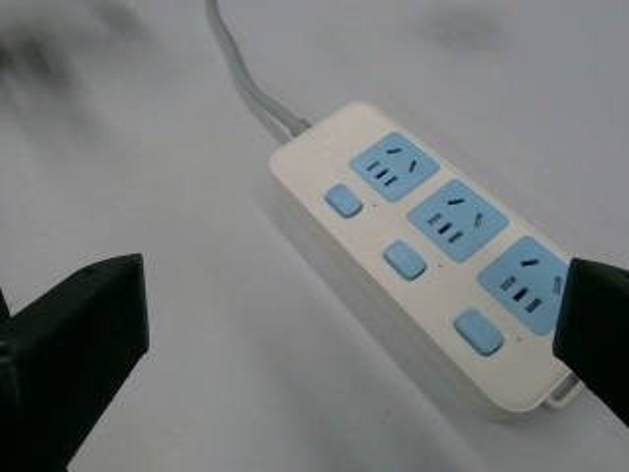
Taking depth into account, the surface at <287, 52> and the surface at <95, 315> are 292 millimeters apart.
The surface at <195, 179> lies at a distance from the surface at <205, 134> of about 37 millimeters.
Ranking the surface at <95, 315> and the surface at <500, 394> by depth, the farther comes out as the surface at <500, 394>.
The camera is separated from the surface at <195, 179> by 263 millimeters.
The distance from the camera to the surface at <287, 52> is 316 millimeters.
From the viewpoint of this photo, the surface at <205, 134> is 281 millimeters away.
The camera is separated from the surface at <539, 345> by 166 millimeters.
